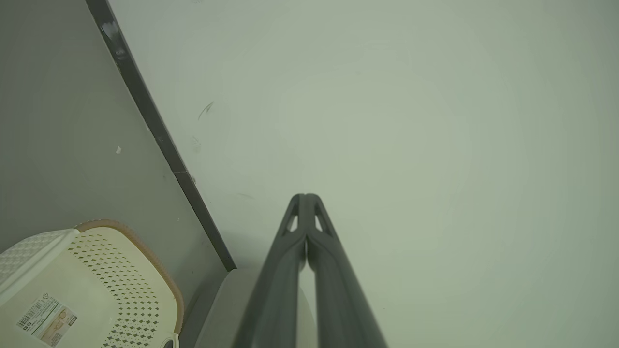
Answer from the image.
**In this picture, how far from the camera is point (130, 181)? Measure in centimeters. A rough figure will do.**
Approximately 51 cm.

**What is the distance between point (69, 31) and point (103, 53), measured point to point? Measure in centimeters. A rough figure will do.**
The distance is about 7 cm.

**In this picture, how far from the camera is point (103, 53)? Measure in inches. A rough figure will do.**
Roughly 18 in from the viewpoint.

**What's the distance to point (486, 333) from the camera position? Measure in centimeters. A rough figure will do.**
Depth: 89 cm.

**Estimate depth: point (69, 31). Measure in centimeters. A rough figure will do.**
Close to 40 cm.

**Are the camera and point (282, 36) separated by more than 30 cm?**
Yes.

